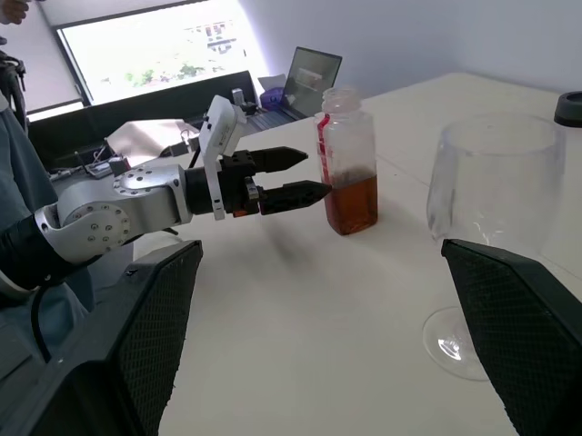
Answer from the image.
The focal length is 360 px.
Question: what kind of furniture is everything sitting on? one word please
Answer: table

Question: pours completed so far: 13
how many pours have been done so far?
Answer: 13 pours

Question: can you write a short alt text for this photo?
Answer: a robot arm with a black gripper reaches toward a bottle of reddish-brown liquid near an empty wine glass.

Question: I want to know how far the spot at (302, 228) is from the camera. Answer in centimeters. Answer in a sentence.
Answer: It's 43.3cm away.

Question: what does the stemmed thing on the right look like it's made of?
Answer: clear glass

